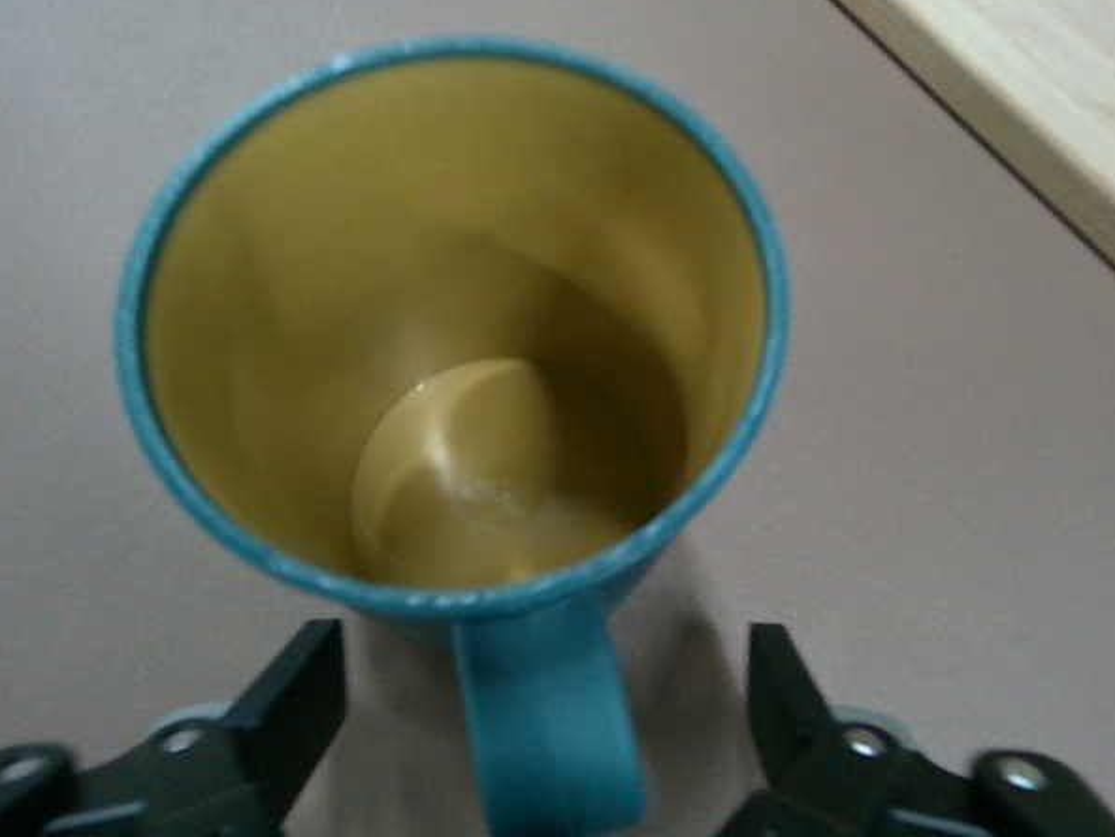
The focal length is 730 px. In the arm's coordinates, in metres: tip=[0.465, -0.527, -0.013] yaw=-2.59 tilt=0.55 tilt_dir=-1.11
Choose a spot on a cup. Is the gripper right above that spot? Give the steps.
Cup: pixel (550, 760)
Where the gripper would land: (545, 669)
Error right in the image: about 0.001 m
Error up in the image: about -0.018 m
Image right, in the arm's axes = (cos(yaw), sin(yaw)) = (cos(-2.59), sin(-2.59)) = (-0.852, -0.524)
Image up, in the arm's axes = (-sin(yaw), cos(yaw)) = (0.524, -0.852)
Move = error right * image right + error up * image up = 0.001 * (-0.852, -0.524) + (-0.018) * (0.524, -0.852) = (-0.010, 0.015) m
New position = tip + move = (0.465, -0.527) + (-0.010, 0.015) = (0.455, -0.512) m
Length of the move = sqrt((-0.010)^2 + 0.015^2) = 0.018 m
Lined up (within 0.02 m)? 0.018 < 0.02, so yes
